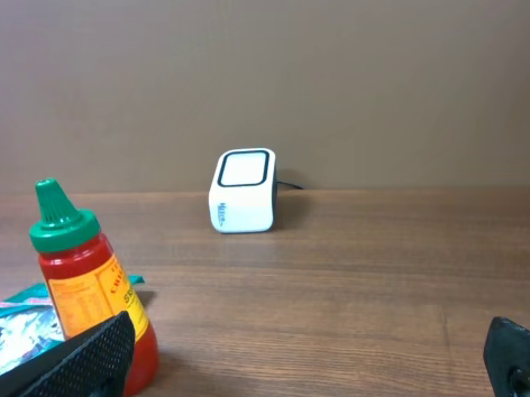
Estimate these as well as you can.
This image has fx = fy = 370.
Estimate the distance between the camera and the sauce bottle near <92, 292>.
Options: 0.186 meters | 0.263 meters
0.263 meters
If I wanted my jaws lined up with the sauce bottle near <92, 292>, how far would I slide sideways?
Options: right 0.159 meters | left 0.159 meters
left 0.159 meters
